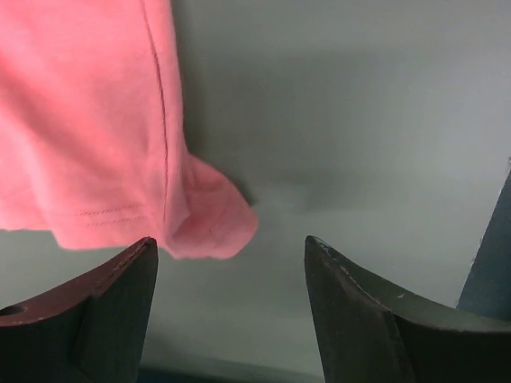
how far till the fingertips are even with the fabric near 59,140
Use cm. A rough figure will do. Reply in plain English.
Close to 4 centimetres.

Tell me the sideways offset of the fabric near 59,140 relative to the end effector. Use cm. A rough figure will do. Reply in plain English.
Best guess: 8 centimetres left.

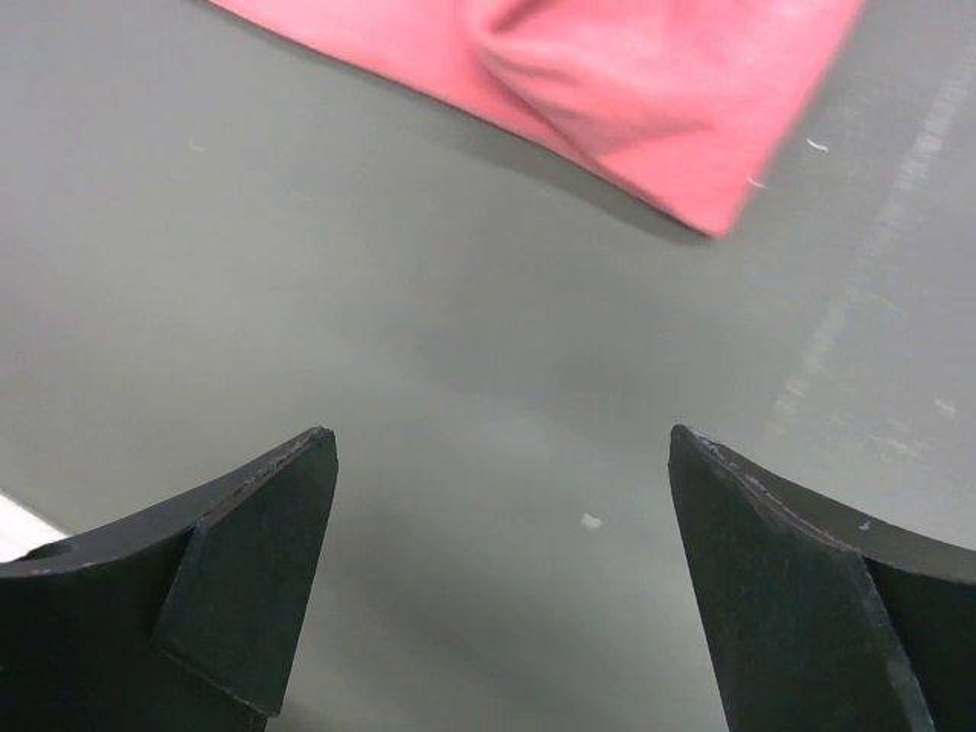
how far till the fingertips are even with the pink cloth near 673,98
Use cm. A rough figure will do. Reply in plain English.
Close to 9 centimetres.

Tell me the sideways offset of the pink cloth near 673,98 relative to the end effector. Use cm. A rough figure will do. Reply in plain English.
Best guess: 5 centimetres right.

